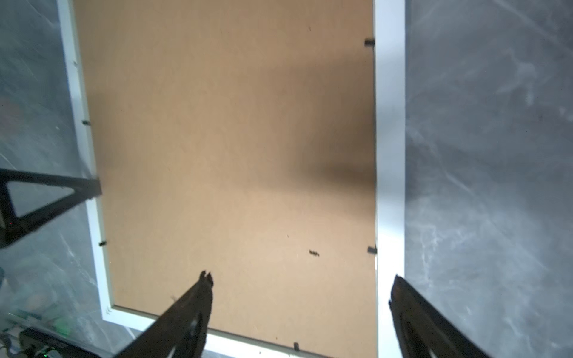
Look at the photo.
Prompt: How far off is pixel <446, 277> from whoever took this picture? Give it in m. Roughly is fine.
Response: ~0.16 meters

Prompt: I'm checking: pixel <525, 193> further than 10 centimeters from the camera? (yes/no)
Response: yes

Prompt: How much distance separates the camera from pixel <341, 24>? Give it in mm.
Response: ~147 millimeters

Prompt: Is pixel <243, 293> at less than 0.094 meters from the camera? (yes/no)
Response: no

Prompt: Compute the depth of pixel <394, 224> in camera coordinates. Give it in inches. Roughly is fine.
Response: ~6 inches

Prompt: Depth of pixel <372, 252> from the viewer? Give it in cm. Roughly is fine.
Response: ~16 centimeters

